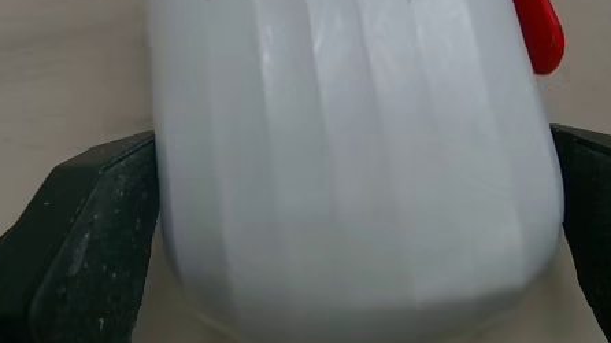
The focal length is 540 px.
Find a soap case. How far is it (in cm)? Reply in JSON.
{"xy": [344, 126], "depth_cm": 7.5}
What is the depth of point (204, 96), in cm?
7.9
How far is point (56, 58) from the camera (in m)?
0.12
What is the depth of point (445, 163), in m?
0.07
